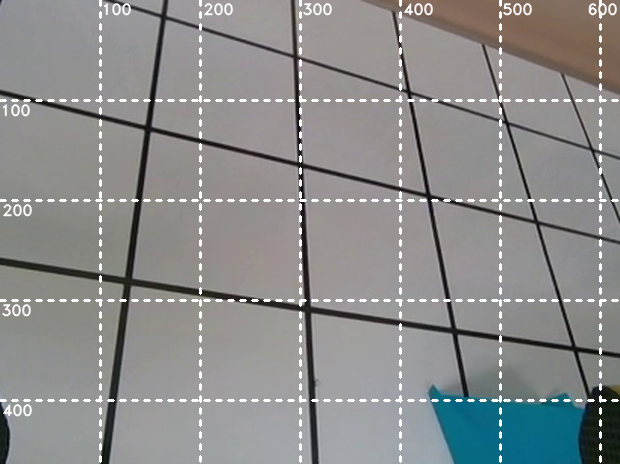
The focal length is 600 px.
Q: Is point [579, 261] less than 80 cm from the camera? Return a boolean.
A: True
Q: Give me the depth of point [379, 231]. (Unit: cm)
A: That's 39.1 cm.
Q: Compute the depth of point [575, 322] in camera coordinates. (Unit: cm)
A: Roughly 43.0 cm.
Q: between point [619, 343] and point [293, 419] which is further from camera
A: Looks like point [619, 343].
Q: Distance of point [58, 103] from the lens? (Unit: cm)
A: Somewhere near 33.0 cm.
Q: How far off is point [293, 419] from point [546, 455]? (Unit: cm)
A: Roughly 15.1 cm.
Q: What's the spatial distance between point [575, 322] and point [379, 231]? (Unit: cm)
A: Roughly 15.9 cm.
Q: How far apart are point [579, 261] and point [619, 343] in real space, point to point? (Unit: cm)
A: Estimated: 6.4 cm.
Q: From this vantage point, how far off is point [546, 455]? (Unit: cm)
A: That's 34.8 cm.
